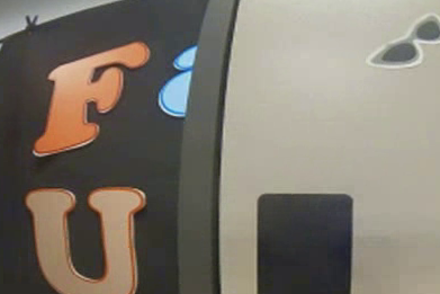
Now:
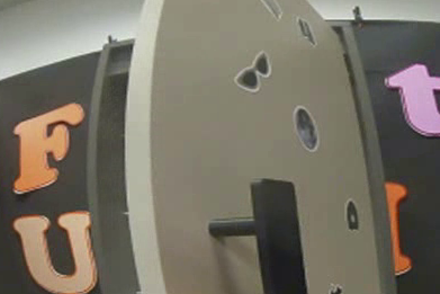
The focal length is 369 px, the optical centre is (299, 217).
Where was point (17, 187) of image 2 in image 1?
[38, 148]
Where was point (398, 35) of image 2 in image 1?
out of view
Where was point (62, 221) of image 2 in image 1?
[94, 199]
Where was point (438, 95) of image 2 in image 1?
out of view
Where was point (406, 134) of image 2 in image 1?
out of view
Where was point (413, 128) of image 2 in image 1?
out of view
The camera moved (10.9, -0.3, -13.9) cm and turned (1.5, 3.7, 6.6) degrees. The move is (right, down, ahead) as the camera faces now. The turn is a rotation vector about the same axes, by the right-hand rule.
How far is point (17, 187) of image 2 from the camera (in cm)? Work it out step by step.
In image 1: (38, 148)
Lens distortion: too large to triangulate
Depth ≈ 82.0 cm
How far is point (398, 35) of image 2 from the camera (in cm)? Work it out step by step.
In image 1: out of view, so can't triangulate
Depth ≈ 97.2 cm
